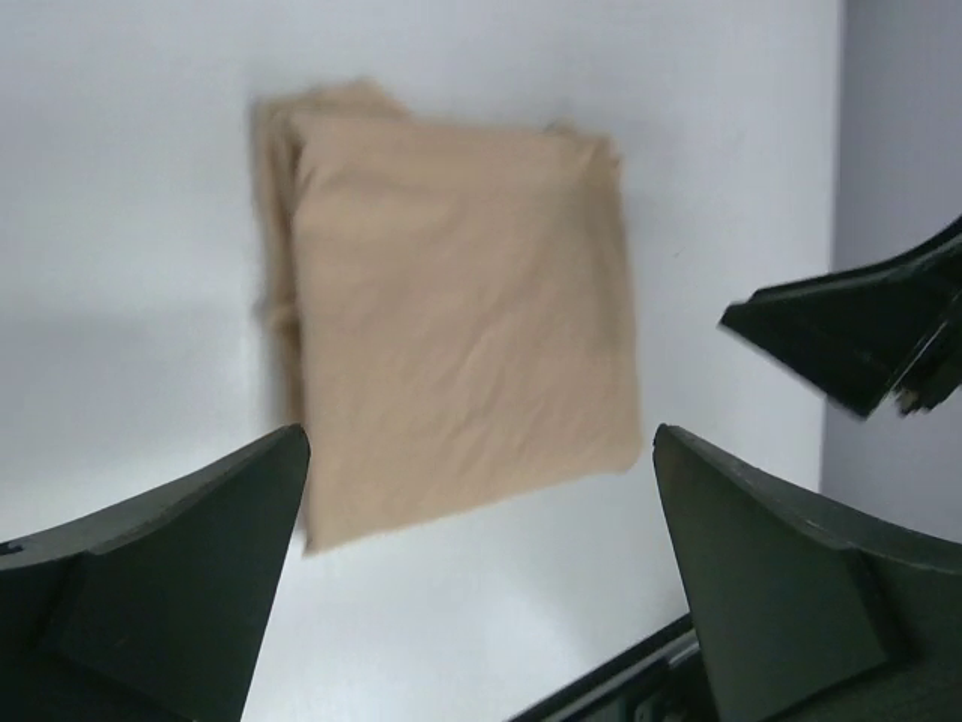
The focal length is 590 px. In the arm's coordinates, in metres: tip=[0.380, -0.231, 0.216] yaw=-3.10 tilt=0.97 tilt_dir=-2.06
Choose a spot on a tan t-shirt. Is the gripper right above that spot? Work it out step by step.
Tan t-shirt: at (451, 316)
Where the gripper would land: (245, 380)
Offset right in the image ≈ 0.124 m
Offset up in the image ≈ 0.034 m
Image right, in the arm's axes = (cos(yaw), sin(yaw)) = (cos(-3.10), sin(-3.10)) = (-0.999, -0.042)
Image up, in the arm's axes = (-sin(yaw), cos(yaw)) = (0.042, -0.999)
Move = offset right × image right + offset up × image up = 0.124 × (-0.999, -0.042) + 0.034 × (0.042, -0.999) = (-0.122, -0.039) m
New position = tip + move = (0.380, -0.231) + (-0.122, -0.039) = (0.258, -0.270) m
Distance to move = √((-0.122)² + (-0.039)²) = 0.128 m
Lined up (within 0.02 m)? 0.128 ≥ 0.02, so no
